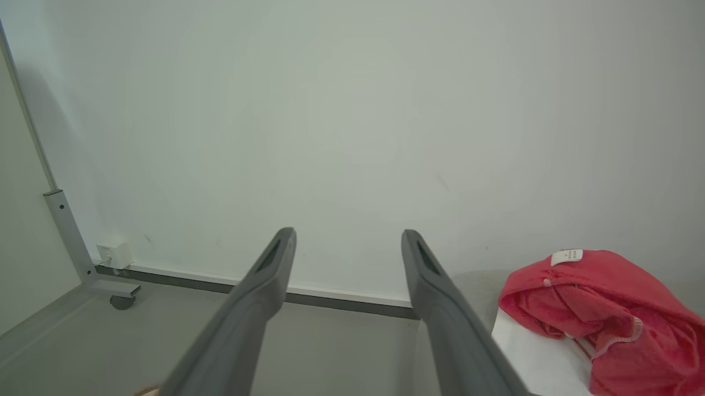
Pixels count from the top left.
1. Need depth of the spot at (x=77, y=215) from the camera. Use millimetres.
904
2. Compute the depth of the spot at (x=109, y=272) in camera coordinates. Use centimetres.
91.7
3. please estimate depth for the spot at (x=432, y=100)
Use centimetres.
56.2
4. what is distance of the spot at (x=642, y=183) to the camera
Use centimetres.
53.9
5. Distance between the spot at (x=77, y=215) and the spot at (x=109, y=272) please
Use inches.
9.1
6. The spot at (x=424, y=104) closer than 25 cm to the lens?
No.
